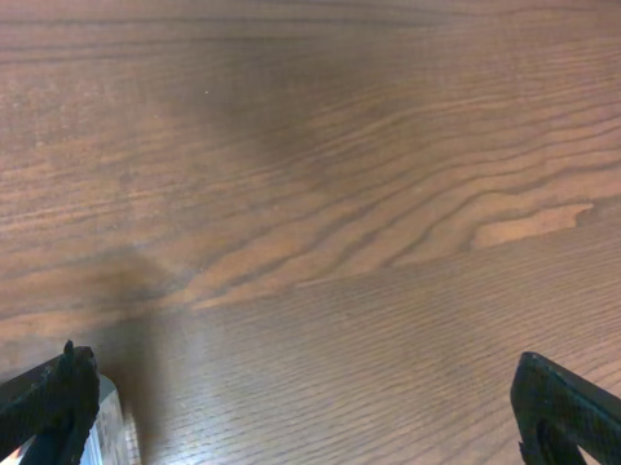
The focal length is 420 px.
Q: What's the range from the camera to the spot at (410, 313), in centimeters? Digits only.
A: 32.2
Q: Please report the distance between the lens and the spot at (47, 22). Use centimeters. Digits only.
A: 29.5
Q: Tell me how far into the scene the spot at (610, 336) sits, measured from the camera. Use centimeters. Digits only.
A: 35.3
Q: Measured from the camera, is the spot at (290, 198) farther than the spot at (615, 134)? True or false?
A: False.
